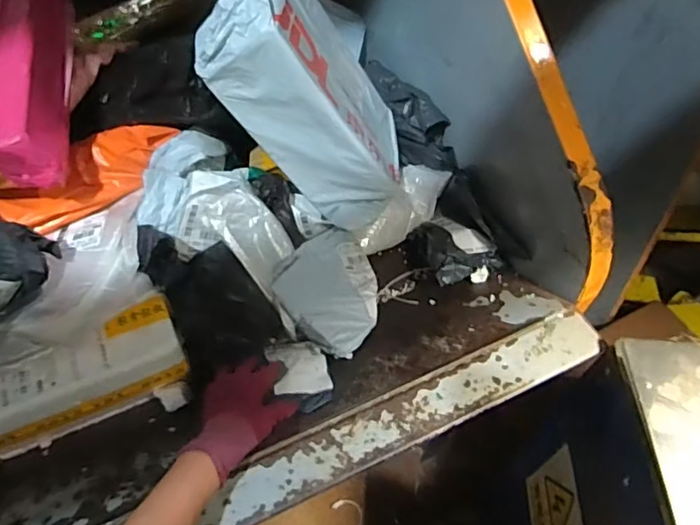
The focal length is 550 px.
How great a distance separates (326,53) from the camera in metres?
0.734

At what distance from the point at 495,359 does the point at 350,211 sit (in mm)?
286

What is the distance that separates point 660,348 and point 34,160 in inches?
30.48

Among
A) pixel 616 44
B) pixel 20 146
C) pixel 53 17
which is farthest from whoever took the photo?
pixel 616 44

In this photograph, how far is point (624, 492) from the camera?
64.3 cm

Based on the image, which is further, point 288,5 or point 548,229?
point 548,229

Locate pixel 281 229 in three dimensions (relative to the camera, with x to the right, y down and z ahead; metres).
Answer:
(-0.102, -0.049, 0.800)

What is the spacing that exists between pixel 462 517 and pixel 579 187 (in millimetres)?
941

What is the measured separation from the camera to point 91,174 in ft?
2.465

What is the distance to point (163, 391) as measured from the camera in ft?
2.324

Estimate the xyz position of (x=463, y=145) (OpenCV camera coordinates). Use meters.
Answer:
(0.173, -0.179, 0.843)

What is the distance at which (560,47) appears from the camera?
1.426 metres

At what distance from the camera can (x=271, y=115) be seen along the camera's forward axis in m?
0.694

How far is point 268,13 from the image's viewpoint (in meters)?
0.607

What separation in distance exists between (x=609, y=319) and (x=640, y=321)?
6.14 inches

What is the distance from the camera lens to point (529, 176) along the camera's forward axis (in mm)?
780

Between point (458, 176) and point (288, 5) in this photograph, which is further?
point (458, 176)

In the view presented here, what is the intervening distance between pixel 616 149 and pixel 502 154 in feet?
2.581

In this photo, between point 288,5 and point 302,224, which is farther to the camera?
point 302,224

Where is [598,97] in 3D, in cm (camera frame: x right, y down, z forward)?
(62.9, -41.8, 141.5)

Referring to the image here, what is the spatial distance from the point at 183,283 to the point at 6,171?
24.9 centimetres

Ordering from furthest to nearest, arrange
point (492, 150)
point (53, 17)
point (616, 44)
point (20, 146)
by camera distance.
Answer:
1. point (616, 44)
2. point (492, 150)
3. point (53, 17)
4. point (20, 146)

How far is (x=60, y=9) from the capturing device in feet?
2.321
